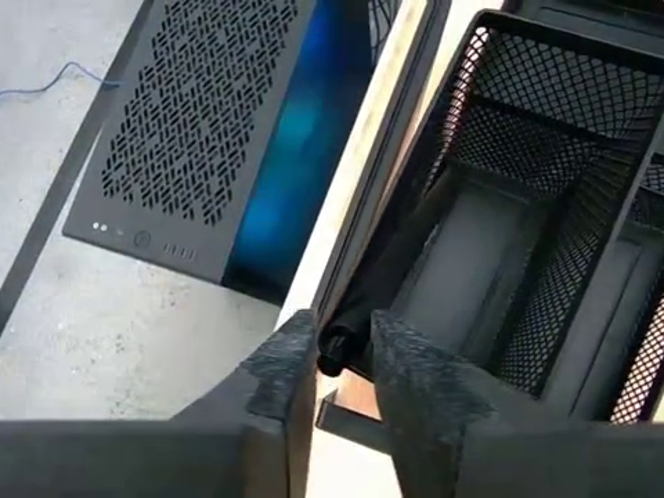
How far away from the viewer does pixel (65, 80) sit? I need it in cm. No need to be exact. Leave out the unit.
130
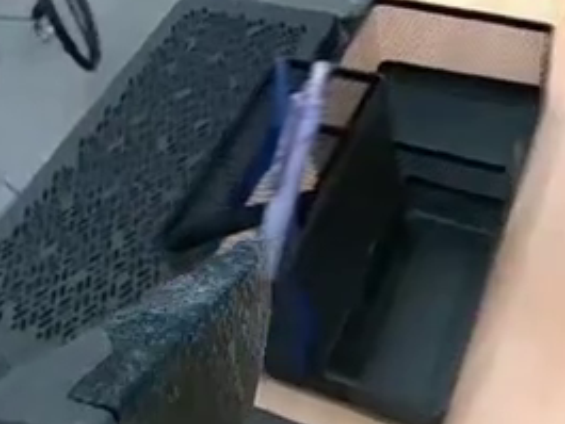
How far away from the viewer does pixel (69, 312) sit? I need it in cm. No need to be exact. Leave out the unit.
73
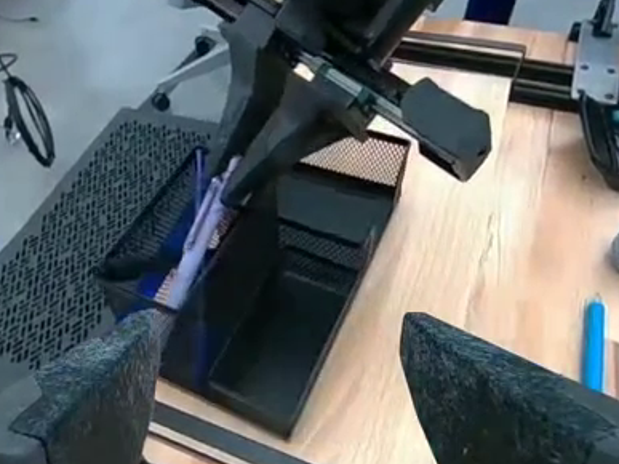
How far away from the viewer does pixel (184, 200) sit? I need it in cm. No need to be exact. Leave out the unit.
28
